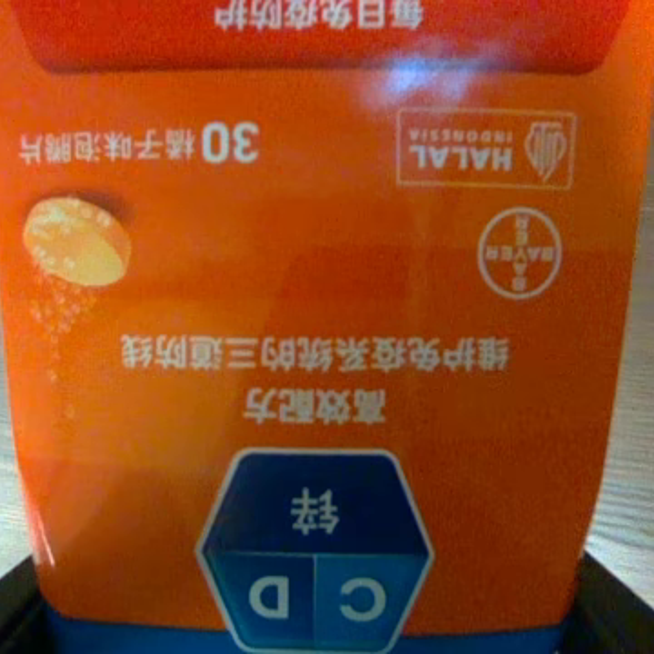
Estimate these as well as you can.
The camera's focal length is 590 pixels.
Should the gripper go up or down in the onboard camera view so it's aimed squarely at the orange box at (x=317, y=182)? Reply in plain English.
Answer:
Up, in its own frame.
